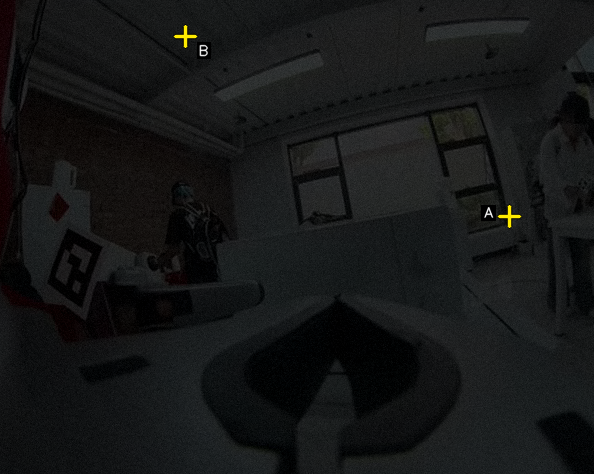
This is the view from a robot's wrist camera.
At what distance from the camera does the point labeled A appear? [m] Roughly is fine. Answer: 2.3 m
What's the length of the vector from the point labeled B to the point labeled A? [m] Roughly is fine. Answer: 4.8 m
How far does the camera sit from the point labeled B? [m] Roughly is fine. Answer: 1.4 m
